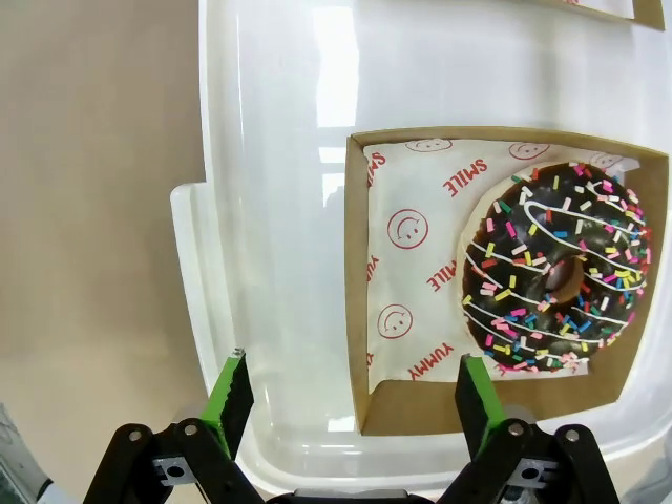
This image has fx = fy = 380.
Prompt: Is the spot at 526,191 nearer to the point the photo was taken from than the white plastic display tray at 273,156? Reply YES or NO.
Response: YES

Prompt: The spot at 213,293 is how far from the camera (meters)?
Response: I'd say 0.16 meters.

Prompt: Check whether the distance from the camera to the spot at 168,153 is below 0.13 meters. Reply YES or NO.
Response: NO

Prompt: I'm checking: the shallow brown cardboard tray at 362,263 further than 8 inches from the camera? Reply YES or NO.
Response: NO

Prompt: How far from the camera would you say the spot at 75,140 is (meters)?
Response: Its depth is about 0.17 meters.

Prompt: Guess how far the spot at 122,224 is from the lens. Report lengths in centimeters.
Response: I'd say 18 centimeters.

